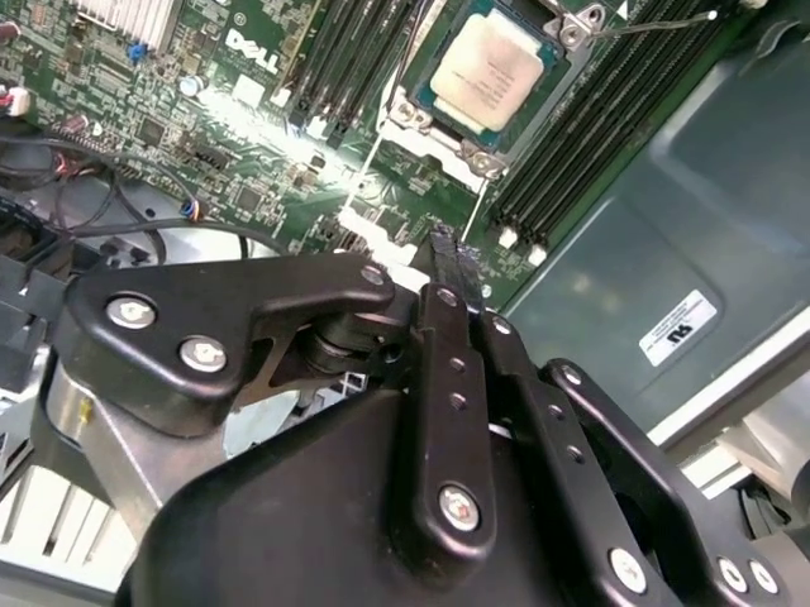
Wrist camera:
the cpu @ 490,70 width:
4.3 centimeters
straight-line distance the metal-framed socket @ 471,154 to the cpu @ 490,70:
4.2 centimeters
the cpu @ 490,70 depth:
23.4 centimeters
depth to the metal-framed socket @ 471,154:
26.0 centimeters
